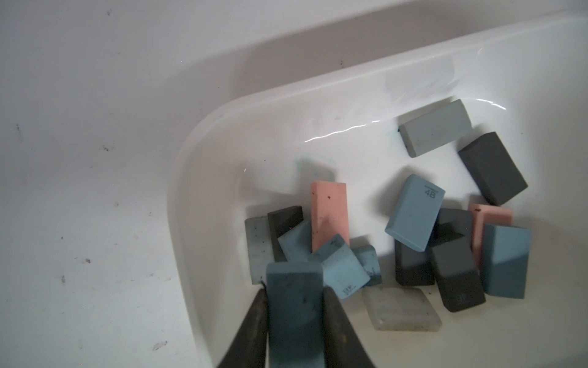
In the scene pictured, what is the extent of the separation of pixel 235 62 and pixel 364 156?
0.121 m

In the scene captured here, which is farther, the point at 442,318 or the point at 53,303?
the point at 53,303

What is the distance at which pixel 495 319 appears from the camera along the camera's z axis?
0.144 m

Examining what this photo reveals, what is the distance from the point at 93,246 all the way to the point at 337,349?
202 millimetres

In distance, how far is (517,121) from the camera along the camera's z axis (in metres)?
0.156

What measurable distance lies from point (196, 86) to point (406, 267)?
0.205m

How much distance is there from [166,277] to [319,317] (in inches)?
5.57

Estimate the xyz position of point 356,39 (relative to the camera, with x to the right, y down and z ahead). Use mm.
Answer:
(49, -101, 159)

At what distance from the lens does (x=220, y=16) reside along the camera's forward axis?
0.531ft

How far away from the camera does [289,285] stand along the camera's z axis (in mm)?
82

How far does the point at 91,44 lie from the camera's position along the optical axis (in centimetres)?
16.5

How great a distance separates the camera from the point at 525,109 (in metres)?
0.156

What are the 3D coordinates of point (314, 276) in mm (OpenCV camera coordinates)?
(9, 36, 83)

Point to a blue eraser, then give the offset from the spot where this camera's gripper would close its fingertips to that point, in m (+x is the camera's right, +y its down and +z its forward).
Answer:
[294, 319], offset (0.001, 0.000, -0.015)

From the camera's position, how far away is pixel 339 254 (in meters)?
0.124

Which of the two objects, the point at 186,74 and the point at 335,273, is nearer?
the point at 335,273

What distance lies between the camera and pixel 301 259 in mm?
136

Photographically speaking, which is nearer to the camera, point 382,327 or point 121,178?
point 382,327
